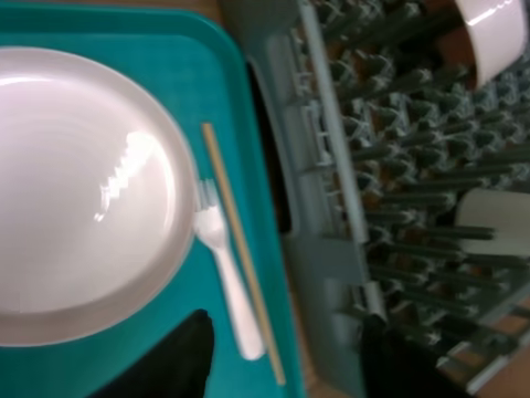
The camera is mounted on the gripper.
Prompt: Ignoring left-right and up-down, how far ahead of the fingers along the gripper's pointing direction is the white fork at (210, 224) in millimeters?
Response: 181mm

Prompt: Is the thin wooden stick at (210, 136) left or right of the robot hand?
Response: left

Prompt: Along the tool's pointing axis, how far past the tip is the white plate at (64, 175) in millimeters?
Response: 156mm

Prompt: what's the side-to-side gap from the fingers to the white fork at (210, 224)
Answer in millimeters.
Response: left by 63mm

Prompt: How much does the wrist need to advance for the fingertips to be even with the thin wooden stick at (210, 136) in millimeters?
Response: 214mm

Prompt: Could you work out how far sideways the hand needs to shift to line up with the white plate at (64, 175) in millimeters?
Response: left by 153mm

